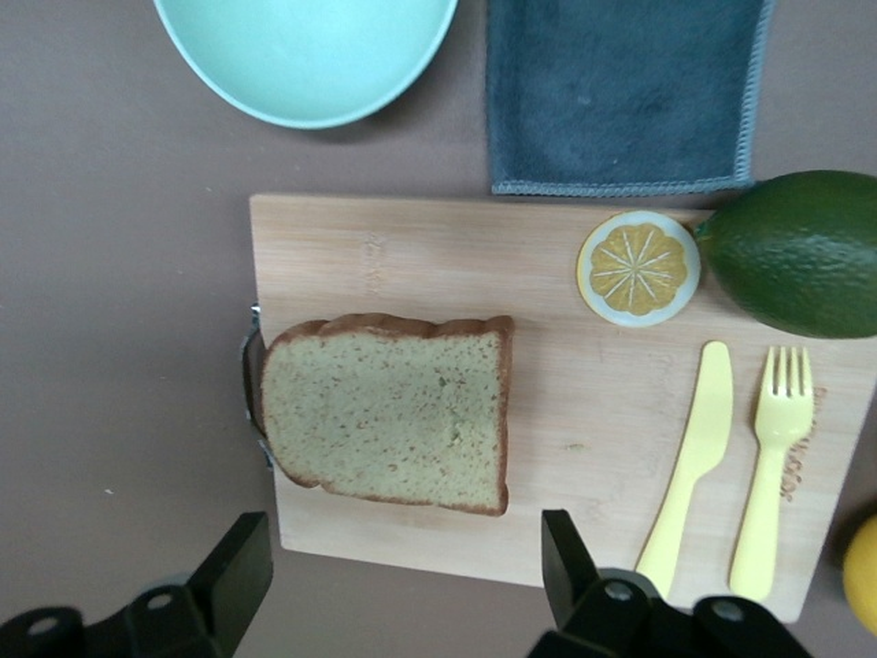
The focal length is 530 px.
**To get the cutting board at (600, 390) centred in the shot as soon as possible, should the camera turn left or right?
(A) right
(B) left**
A

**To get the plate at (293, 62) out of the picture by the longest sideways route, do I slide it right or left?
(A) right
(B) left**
A

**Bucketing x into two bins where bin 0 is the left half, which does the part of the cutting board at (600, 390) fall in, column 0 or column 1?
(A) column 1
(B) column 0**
A

